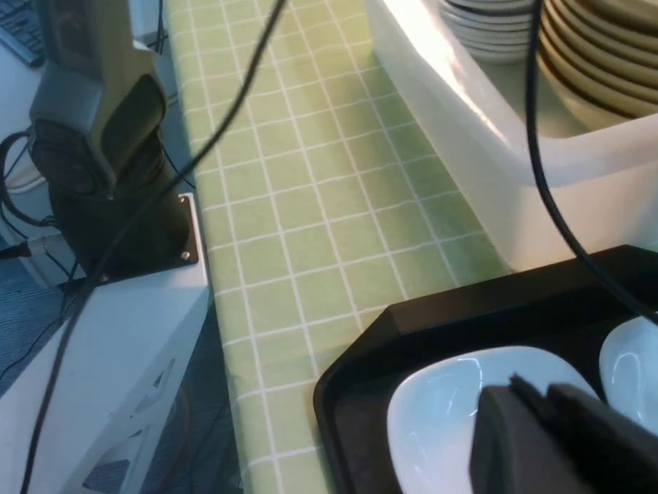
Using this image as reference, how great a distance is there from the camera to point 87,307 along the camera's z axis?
52.2 centimetres

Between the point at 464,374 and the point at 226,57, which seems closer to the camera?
the point at 464,374

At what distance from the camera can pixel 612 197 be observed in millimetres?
398

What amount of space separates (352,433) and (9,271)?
1.298m

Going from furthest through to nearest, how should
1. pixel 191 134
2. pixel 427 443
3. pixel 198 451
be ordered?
pixel 198 451
pixel 191 134
pixel 427 443

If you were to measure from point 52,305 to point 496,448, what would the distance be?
4.704 feet

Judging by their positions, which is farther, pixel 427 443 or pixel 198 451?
pixel 198 451

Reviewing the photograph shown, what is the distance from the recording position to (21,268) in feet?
4.794

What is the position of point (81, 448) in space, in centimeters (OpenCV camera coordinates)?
(-18.7, 15.3, 47.7)

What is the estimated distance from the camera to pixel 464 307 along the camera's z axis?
421 millimetres

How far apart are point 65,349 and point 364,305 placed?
24.5 centimetres

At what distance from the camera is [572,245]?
0.399 meters

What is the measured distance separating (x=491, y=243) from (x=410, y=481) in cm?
19.3

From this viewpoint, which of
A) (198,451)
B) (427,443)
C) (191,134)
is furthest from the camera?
(198,451)

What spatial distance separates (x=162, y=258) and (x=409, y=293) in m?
0.201

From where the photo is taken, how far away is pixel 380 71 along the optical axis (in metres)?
0.645

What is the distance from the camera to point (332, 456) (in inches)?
15.56

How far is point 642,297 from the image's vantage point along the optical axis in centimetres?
43.2

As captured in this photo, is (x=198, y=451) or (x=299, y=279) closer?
(x=299, y=279)

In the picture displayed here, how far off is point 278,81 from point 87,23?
1.004 ft

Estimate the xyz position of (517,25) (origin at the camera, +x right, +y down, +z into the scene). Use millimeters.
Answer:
(162, -191, 573)

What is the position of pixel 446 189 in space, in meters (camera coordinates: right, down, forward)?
(0.095, -0.047, 0.533)

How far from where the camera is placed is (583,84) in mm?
443
